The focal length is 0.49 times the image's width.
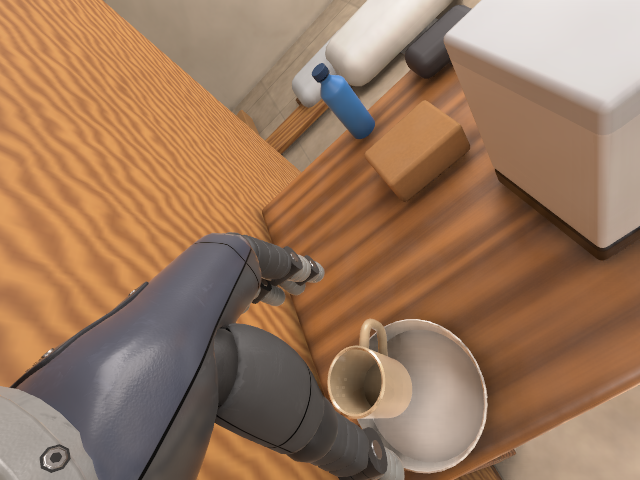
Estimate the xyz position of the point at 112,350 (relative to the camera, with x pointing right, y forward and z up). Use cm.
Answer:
(-4.5, 7.1, -2.4)

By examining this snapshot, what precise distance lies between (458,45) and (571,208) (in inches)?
7.24

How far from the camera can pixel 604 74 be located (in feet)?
0.61

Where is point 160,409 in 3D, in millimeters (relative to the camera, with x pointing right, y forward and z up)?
(-33, 68, -35)

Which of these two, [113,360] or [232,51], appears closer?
[113,360]

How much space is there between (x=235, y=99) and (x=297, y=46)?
70.7 cm

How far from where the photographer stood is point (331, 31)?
2.48 metres

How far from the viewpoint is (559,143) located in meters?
0.24

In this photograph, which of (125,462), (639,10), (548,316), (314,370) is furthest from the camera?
(314,370)

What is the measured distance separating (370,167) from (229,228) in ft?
0.94

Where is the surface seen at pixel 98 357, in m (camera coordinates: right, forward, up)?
(-0.047, 0.069, -0.025)

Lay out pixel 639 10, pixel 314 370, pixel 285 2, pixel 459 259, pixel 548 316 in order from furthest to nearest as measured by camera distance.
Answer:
pixel 285 2, pixel 314 370, pixel 459 259, pixel 548 316, pixel 639 10

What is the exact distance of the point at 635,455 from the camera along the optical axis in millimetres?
749

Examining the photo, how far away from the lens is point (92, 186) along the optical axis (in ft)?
1.31

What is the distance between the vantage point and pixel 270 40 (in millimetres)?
2727

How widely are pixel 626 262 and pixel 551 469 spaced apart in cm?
78.3

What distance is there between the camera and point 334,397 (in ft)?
1.14

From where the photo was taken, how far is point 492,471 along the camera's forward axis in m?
0.84

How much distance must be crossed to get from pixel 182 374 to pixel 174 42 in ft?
10.15

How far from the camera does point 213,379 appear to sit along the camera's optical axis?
82 millimetres

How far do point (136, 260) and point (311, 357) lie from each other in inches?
11.82

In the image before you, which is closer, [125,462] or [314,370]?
[125,462]

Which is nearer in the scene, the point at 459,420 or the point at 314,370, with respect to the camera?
the point at 459,420
